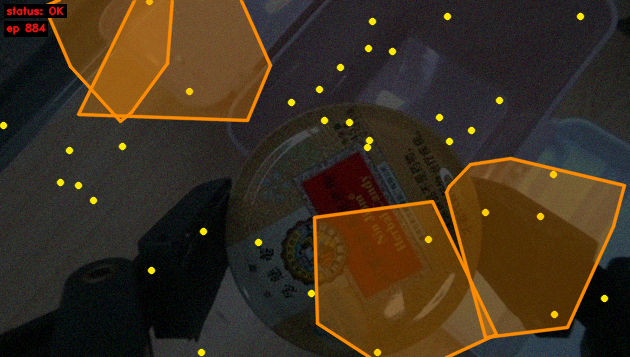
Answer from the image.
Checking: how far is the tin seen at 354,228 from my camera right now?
Roughly 0.083 metres.
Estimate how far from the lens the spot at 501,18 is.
Roughly 0.254 metres.
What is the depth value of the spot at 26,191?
Roughly 0.350 metres.
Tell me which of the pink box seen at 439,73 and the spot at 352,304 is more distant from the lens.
The pink box seen at 439,73.
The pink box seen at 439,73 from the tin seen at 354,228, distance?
Roughly 0.295 metres.
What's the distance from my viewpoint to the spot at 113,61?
Roughly 0.379 metres.
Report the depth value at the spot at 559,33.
Roughly 0.228 metres.
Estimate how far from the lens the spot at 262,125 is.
Roughly 0.240 metres.
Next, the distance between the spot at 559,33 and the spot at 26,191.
Roughly 0.519 metres.
